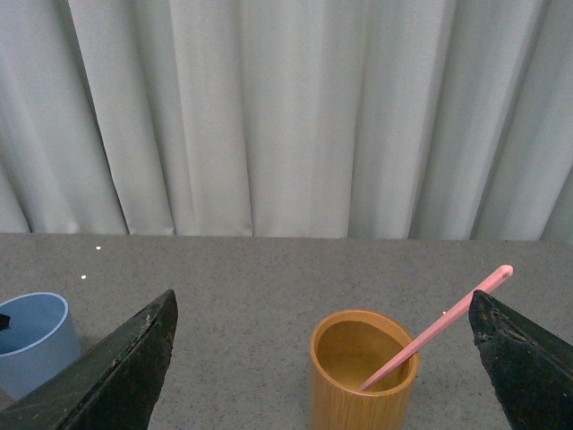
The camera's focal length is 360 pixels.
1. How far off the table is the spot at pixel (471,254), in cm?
0.0 cm
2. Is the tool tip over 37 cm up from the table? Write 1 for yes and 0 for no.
0
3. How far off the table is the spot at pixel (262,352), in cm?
0.0 cm
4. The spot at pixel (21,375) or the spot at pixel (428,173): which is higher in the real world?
the spot at pixel (428,173)
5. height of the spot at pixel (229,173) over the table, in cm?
12.3 cm
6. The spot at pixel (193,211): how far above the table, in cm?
4.6 cm
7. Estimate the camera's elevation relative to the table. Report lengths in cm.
35.1 cm
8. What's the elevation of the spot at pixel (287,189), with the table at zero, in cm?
8.8 cm
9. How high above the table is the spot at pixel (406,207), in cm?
5.6 cm
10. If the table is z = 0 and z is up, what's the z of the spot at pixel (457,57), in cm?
29.1 cm
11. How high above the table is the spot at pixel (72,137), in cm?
18.0 cm
